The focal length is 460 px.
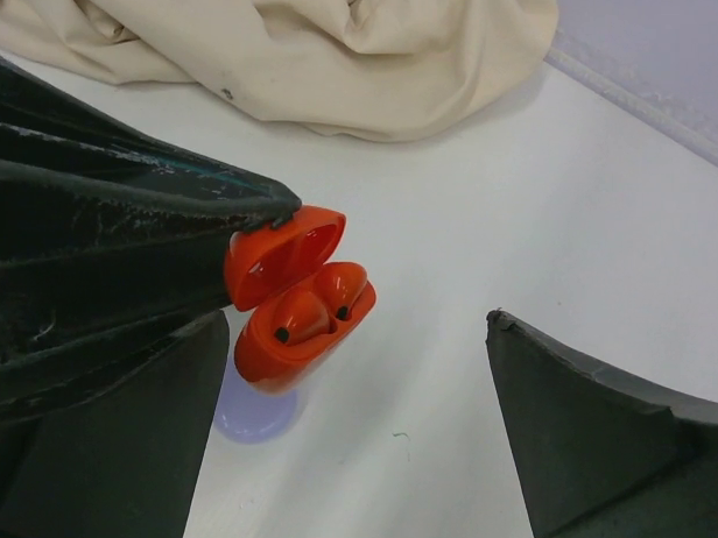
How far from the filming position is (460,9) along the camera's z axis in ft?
1.10

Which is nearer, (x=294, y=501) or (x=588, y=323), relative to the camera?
(x=294, y=501)

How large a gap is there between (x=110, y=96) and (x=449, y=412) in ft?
1.06

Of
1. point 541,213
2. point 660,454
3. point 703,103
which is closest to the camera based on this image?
point 660,454

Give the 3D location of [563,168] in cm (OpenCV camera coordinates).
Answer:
(17.9, -8.8, 39.3)

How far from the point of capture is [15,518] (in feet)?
0.20

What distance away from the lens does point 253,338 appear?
109 millimetres

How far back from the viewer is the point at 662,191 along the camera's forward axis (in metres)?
0.41

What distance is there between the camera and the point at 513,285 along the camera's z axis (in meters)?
0.33

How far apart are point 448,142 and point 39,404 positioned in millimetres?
353

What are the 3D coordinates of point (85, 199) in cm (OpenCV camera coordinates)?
(-4.7, -1.2, 7.9)

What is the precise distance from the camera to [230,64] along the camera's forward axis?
1.025 ft

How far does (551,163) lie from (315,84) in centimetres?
21.4

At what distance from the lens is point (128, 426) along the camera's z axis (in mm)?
86

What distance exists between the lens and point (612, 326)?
1.098 feet

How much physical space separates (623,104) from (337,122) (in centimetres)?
30.3

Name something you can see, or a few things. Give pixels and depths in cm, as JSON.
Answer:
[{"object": "glossy red charging case", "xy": [279, 362], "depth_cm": 10.8}]

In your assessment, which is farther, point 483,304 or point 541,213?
point 541,213
